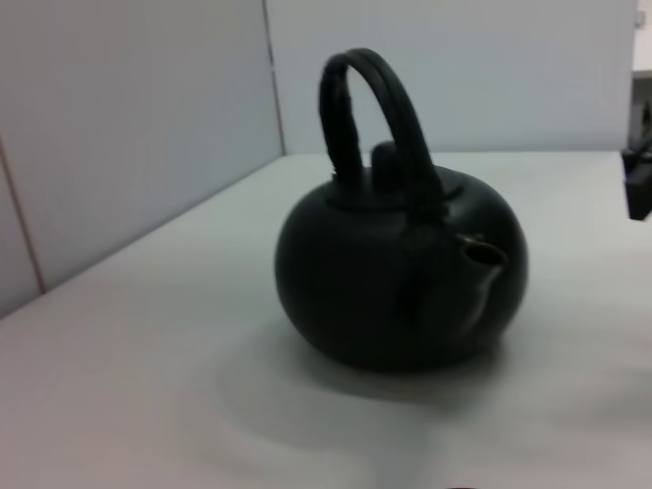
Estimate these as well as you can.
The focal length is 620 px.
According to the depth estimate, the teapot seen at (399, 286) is 28 cm from the camera.
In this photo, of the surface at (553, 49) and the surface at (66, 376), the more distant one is the surface at (553, 49).
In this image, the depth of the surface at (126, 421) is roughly 31 cm.
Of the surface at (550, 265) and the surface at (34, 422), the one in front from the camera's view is the surface at (34, 422).
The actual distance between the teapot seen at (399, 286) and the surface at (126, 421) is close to 15 cm.
